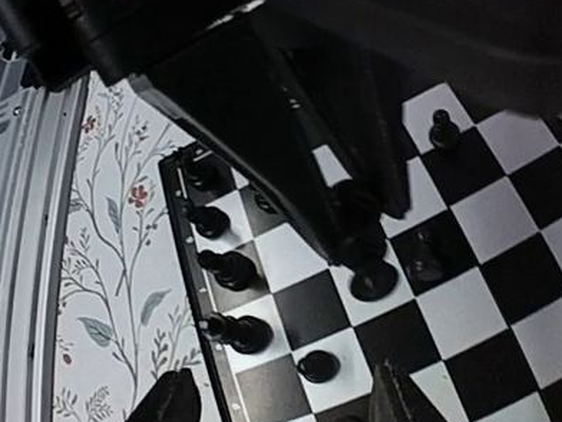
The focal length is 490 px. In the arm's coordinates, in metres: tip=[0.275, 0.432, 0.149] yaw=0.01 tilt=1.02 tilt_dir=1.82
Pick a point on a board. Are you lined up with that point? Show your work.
Board: pixel (551, 345)
Where the gripper would land, going straight down: (384, 390)
Offset right in the picture ≈ 0.075 m
Offset up in the picture ≈ 0.007 m
Picture right, in the arm's axes = (cos(yaw), sin(yaw)) = (cos(0.01), sin(0.01)) = (1.000, 0.010)
Picture up, in the arm's axes = (-sin(yaw), cos(yaw)) = (-0.010, 1.000)
Move = offset right × picture right + offset up × picture up = 0.075 × (1.000, 0.010) + 0.007 × (-0.010, 1.000) = (0.075, 0.008) m
Goal = tip + move = (0.275, 0.432) + (0.075, 0.008) = (0.350, 0.440) m
Length of the move = √(0.075² + 0.008²) = 0.075 m
Lined up (within 0.02 m)? 0.075 ≥ 0.02, so no
